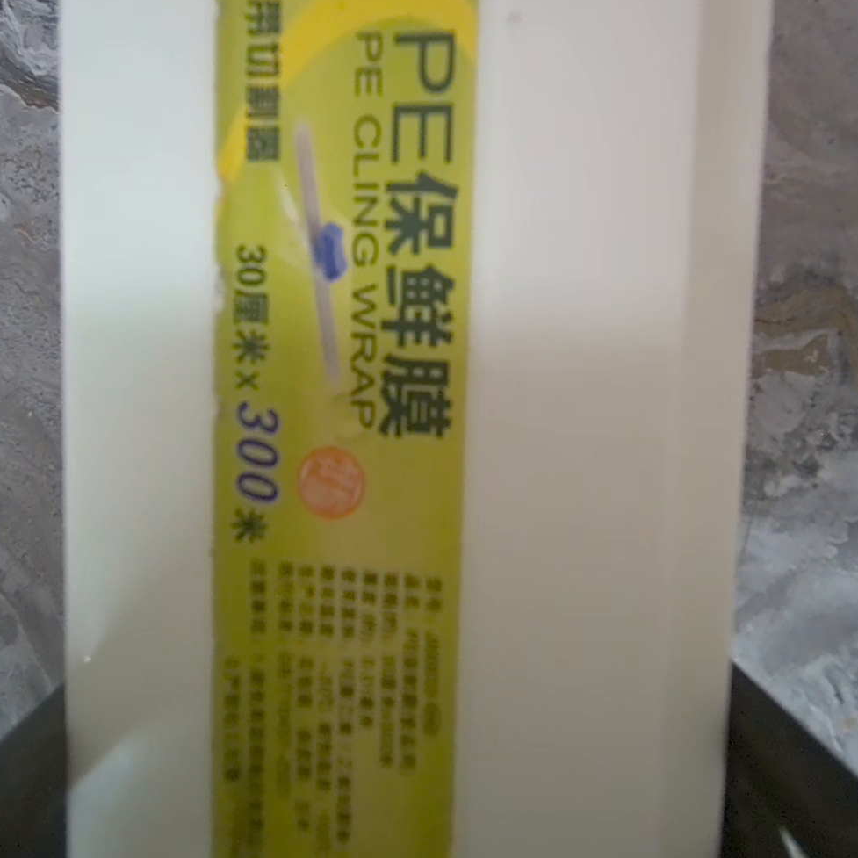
Input: For alignment with the yellow-green label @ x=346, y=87, how much vertical motion in the tool frame does the gripper need?
Output: Offset is 3.3 inches up.
Input: Exercise: find the lateral displacement from the fingertips to the yellow-green label.
Output: Roughly 0.3 inches to the left for the yellow-green label.
Input: From where this photo was taken, how far away is the yellow-green label?
Output: I'd say 2.4 inches.
